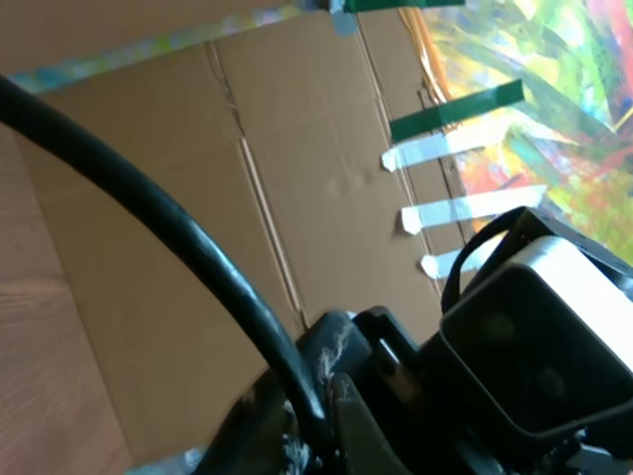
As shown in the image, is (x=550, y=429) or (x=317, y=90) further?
(x=317, y=90)

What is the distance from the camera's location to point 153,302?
2.967 feet

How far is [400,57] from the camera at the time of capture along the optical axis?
0.900 metres

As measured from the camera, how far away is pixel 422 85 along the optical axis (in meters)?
0.904

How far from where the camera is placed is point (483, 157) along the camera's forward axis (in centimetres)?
91.1

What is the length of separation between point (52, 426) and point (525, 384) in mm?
815

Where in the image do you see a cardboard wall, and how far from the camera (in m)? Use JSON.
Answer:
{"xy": [166, 145], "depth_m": 0.891}

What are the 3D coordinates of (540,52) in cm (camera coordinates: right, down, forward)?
(48.6, -40.3, 91.5)

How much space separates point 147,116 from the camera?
0.888m

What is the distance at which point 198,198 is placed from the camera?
0.898 m

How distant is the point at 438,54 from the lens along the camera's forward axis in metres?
0.900

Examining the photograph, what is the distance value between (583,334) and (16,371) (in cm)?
80.1

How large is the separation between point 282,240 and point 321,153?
20.0 centimetres

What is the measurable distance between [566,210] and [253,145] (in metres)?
0.692

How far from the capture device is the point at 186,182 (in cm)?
89.6

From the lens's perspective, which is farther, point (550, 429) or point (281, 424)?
point (550, 429)

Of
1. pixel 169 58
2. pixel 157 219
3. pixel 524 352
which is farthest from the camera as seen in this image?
pixel 169 58

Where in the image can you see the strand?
(140, 210)

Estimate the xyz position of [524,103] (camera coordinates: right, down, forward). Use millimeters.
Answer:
(450, -290, 915)
